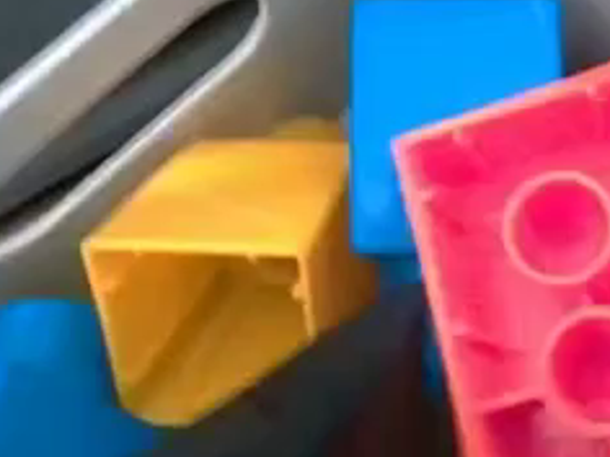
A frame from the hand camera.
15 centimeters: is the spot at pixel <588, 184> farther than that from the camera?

No

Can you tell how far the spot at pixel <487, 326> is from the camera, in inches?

Roughly 3.4 inches

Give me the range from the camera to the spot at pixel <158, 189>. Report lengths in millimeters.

Roughly 120 millimeters

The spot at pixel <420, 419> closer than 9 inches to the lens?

Yes

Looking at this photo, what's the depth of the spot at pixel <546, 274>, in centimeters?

Roughly 7.9 centimeters

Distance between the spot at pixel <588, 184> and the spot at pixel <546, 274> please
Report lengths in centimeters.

Roughly 1.0 centimeters

